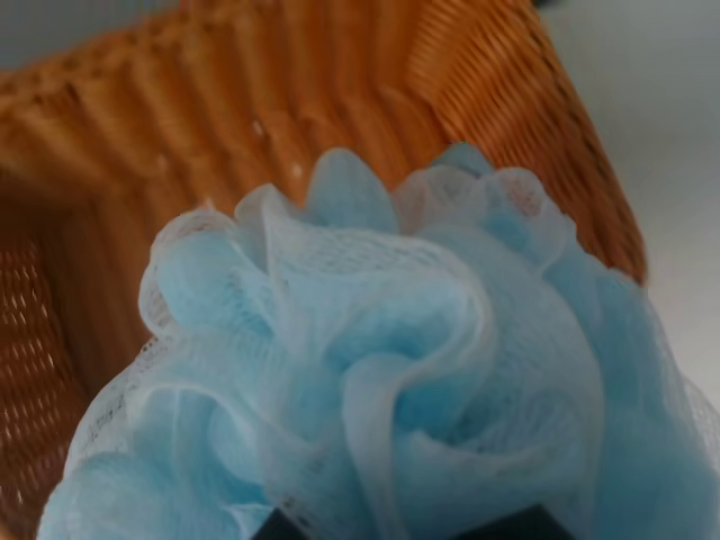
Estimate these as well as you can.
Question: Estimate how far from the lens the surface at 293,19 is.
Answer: 12.4 in

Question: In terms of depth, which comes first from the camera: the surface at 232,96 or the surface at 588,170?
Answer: the surface at 588,170

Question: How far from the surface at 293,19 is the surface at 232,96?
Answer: 2.0 in

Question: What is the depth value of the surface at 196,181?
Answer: 14.4 in

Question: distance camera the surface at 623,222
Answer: 11.2 in

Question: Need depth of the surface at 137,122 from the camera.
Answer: 12.9 in

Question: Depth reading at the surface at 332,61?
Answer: 13.9 in

